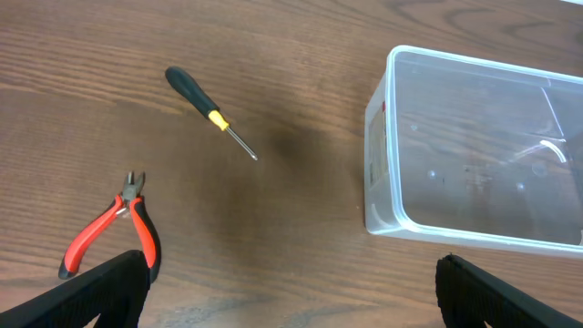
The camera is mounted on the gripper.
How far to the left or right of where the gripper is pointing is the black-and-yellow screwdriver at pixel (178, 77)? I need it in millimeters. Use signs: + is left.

+134

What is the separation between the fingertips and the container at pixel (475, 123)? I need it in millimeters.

394

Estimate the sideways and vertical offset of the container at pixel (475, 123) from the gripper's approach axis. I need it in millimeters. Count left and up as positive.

-242, -51

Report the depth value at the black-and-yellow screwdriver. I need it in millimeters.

345

